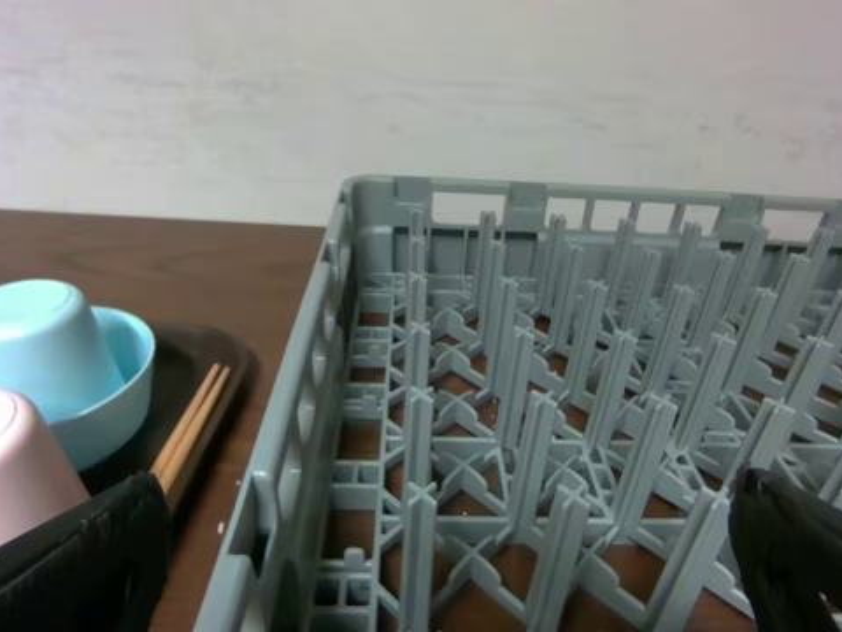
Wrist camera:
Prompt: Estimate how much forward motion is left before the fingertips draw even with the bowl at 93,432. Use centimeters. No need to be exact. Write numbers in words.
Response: Sixteen centimetres

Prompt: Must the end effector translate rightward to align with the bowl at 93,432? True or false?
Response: False

